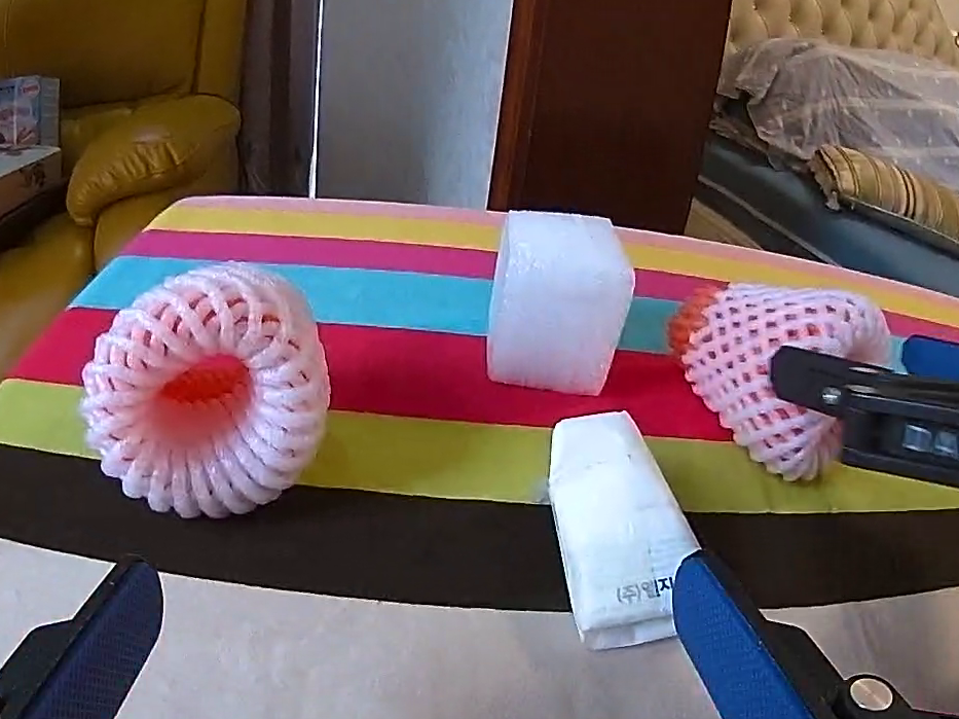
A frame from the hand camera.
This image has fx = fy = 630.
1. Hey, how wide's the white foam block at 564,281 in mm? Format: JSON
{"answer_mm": 54}
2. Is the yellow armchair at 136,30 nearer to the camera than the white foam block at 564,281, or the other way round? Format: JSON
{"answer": "white foam block"}
